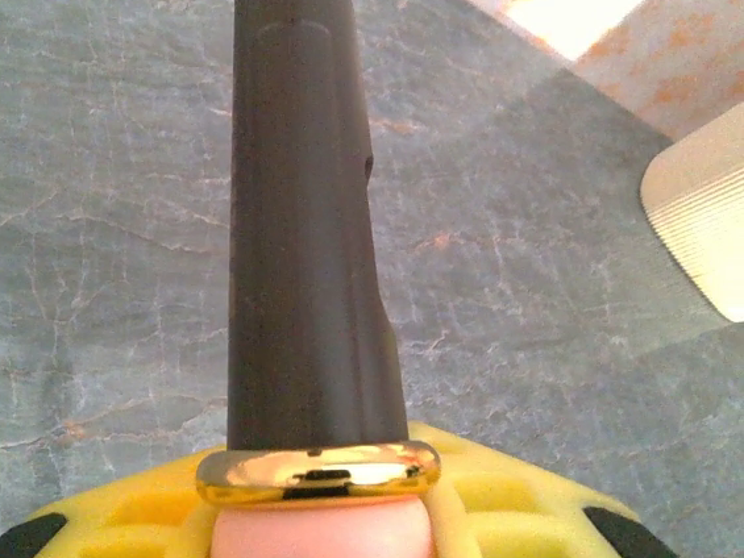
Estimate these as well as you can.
Q: In the real world, how long is the gold ferrule in millimeters?
A: 28
Q: what is distance of the gold ferrule to the camera
Give it in millimeters.
A: 57
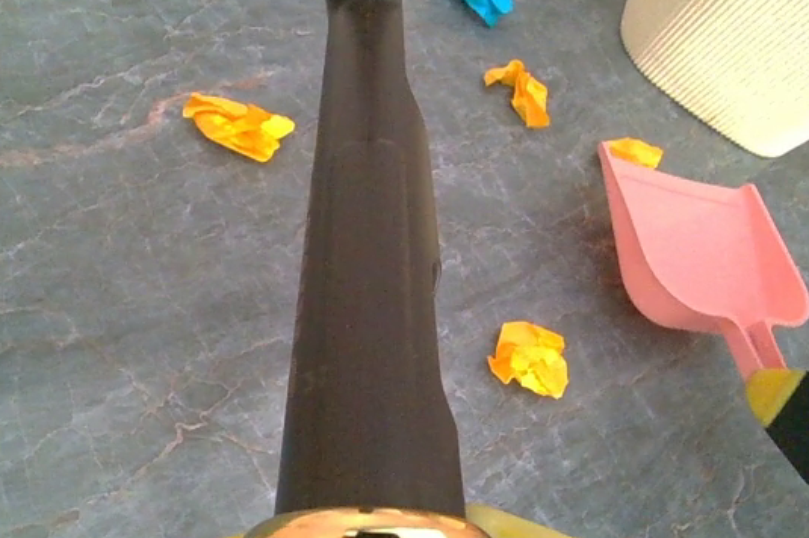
Q: In the real world, how long is the captured orange scrap located at column 251, row 130 in millimeters?
A: 56
Q: what is distance of the pink dustpan to the camera
Give it in millimeters.
A: 399
